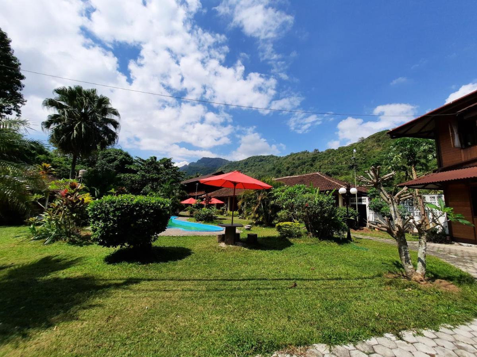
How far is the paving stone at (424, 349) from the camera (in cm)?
232.2
